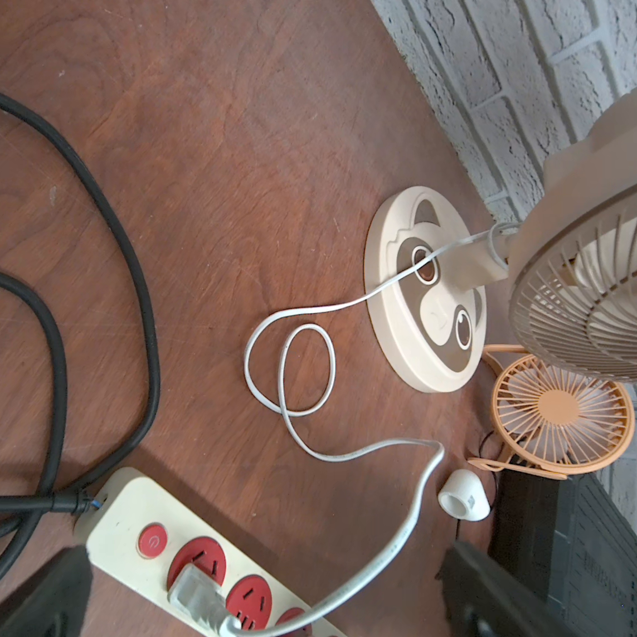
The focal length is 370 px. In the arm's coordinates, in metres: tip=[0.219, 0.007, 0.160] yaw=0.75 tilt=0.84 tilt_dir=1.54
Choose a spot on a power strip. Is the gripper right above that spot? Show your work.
Power strip: pixel (119, 522)
Spot straight below the gripper: (110, 460)
Gap right in the image ≈ -0.001 m
Gap up in the image ≈ -0.025 m
Image right, in the arm's axes = (cos(yaw), sin(yaw)) = (cos(0.75), sin(0.75)) = (0.732, 0.682)
Image up, in the arm's axes = (-sin(yaw), cos(yaw)) = (-0.682, 0.732)
Move = gap right · image right + gap up · image up = -0.001 · (0.732, 0.682) + (-0.025) · (-0.682, 0.732) = (0.016, -0.019) m
New position = tip + move = (0.219, 0.007) + (0.016, -0.019) = (0.235, -0.012) m
Distance to move = √(0.016² + (-0.019)²) = 0.025 m
Lined up (within 0.02 m)? 0.025 ≥ 0.02, so no
